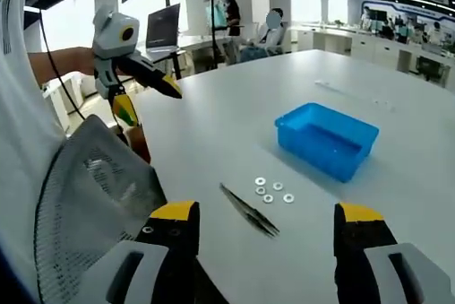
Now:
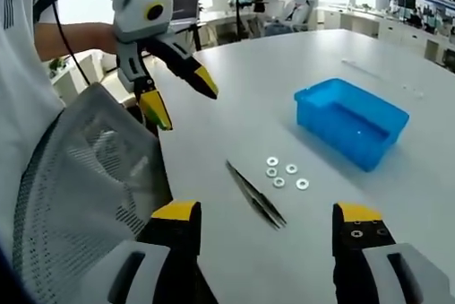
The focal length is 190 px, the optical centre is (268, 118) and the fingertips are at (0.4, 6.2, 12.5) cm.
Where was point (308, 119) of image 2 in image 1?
[288, 142]
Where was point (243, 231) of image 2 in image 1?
[242, 243]
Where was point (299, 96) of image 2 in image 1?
[279, 122]
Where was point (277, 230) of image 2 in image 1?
[272, 238]
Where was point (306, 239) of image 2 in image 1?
[299, 246]
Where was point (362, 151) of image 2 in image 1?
[338, 165]
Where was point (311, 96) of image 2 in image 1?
[289, 121]
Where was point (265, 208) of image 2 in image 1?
[259, 220]
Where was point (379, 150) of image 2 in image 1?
[353, 163]
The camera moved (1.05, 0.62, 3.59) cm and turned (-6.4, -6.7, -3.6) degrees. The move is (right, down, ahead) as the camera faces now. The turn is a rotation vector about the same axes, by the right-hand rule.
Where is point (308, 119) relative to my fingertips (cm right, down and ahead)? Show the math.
Same point in image 1: (288, 142)
Lens distortion: small
Corrected for the turn = (288, 142) rotated by (6.4, 6.7, 3.6) degrees = (310, 123)
Shift in y = 123 − 119 = 4 px, too small to triangulate
Estimated depth ≈ 30.2 cm
Right of the camera ≈ 6.5 cm
Down from the camera ≈ 0.1 cm
Offset = (right, down, depth) − fingertips = (6.5, 0.1, 30.2) − (0.4, 6.2, 12.5) = (6.1, -6.1, 17.7) cm
If I closed now, would that point be between the fingertips? no
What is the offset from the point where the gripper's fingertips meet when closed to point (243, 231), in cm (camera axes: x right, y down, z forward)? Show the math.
Same point in image 1: (242, 243)
Lens distortion: too large to triangulate
Estimated depth ≈ 18.0 cm
Right of the camera ≈ -2.8 cm
Down from the camera ≈ 12.3 cm
Offset = (right, down, depth) − fingertips = (-2.8, 12.3, 18.0) − (0.4, 6.2, 12.5) = (-3.2, 6.1, 5.5) cm
If I closed now, would that point be between the fingertips? no
